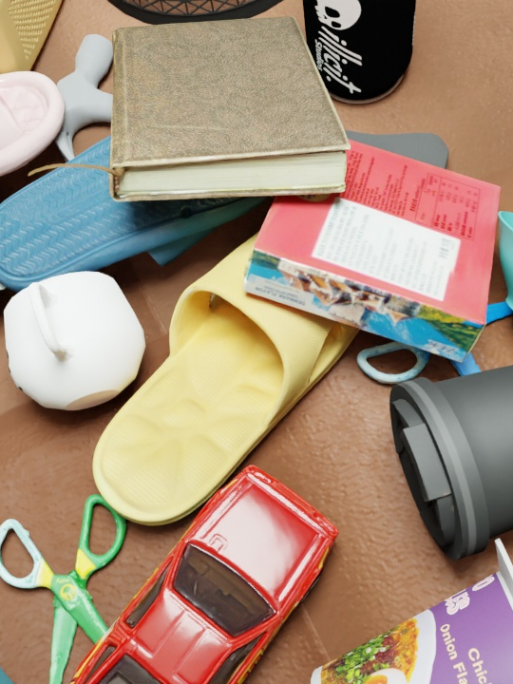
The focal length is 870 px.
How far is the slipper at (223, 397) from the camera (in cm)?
56.8
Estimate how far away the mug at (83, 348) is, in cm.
56.0
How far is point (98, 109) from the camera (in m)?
0.647
